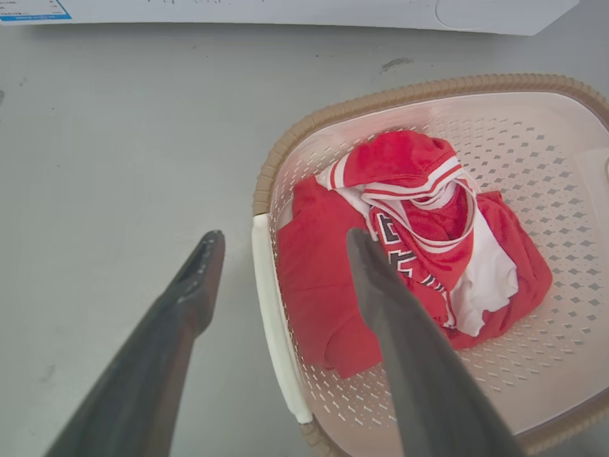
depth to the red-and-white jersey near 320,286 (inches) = 11.7
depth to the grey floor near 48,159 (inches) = 13.1
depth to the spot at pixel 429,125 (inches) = 10.8
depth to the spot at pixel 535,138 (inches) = 11.4
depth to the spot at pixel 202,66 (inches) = 14.3
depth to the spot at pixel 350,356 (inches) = 11.5
